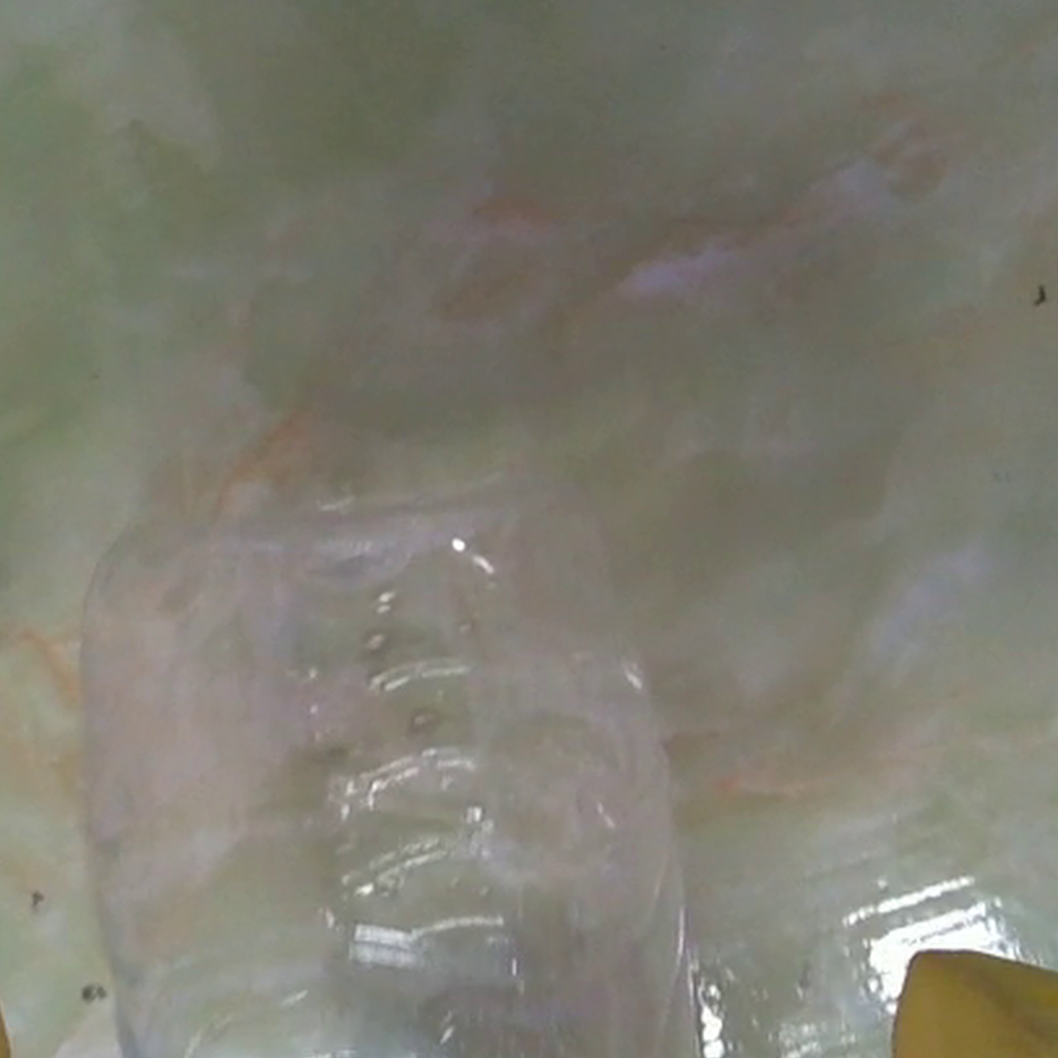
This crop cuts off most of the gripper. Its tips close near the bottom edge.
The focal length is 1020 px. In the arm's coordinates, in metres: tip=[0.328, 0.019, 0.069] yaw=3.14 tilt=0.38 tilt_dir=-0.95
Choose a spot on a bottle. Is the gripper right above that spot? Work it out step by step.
Bottle: at (389, 876)
Spot straight below the gripper: (535, 817)
Gap right in the image ≈ -0.023 m
Gap up in the image ≈ -0.010 m
Image right, in the arm's axes = (cos(yaw), sin(yaw)) = (cos(3.14), sin(3.14)) = (-1.000, 0.002)
Image up, in the arm's axes = (-sin(yaw), cos(yaw)) = (-0.002, -1.000)
Move = gap right × image right + gap up × image up = -0.023 × (-1.000, 0.002) + (-0.010) × (-0.002, -1.000) = (0.023, 0.010) m
Goal = tip + move = (0.328, 0.019) + (0.023, 0.010) = (0.351, 0.029) m
Length of the move = √(0.023² + 0.010²) = 0.025 m
Lined up (within 0.02 m)? 0.025 ≥ 0.02, so no
